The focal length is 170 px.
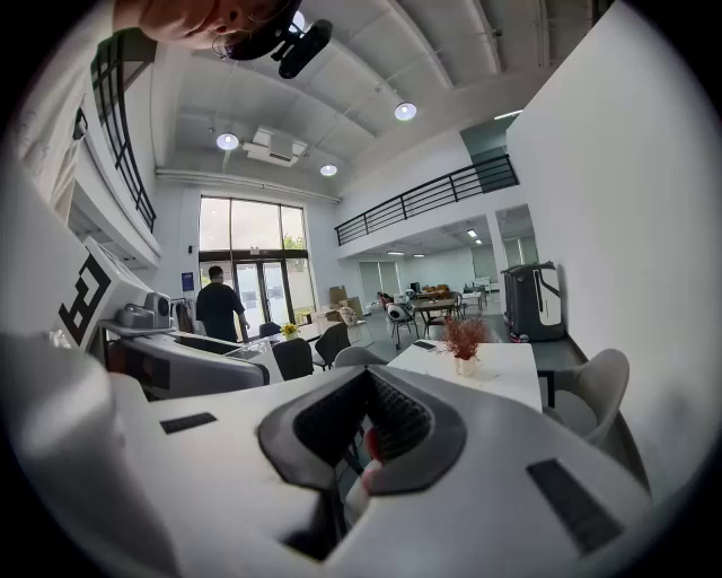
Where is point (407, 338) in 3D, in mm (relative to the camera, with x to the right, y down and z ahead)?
(839, 1037, 3206)

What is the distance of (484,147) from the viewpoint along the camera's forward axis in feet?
10.640

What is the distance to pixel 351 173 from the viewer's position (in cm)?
565.7

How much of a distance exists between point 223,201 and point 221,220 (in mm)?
635

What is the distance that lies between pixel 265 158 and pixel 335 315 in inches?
195.85

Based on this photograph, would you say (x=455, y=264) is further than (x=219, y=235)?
Yes

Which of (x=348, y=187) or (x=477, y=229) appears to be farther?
(x=348, y=187)

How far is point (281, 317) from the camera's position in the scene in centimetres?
510.8

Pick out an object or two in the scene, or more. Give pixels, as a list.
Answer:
- person (220, 311)

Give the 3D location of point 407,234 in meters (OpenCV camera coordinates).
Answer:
(1.200, -1.434, 4.595)

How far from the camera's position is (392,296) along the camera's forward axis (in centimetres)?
718.0

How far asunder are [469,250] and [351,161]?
539.3 centimetres

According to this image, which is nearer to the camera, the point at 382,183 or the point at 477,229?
the point at 477,229

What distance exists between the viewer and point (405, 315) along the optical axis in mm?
2924

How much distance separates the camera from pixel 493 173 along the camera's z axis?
2954 millimetres

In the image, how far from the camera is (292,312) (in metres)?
5.328

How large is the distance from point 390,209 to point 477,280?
3.819 metres

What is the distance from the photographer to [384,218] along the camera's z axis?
511.7 cm
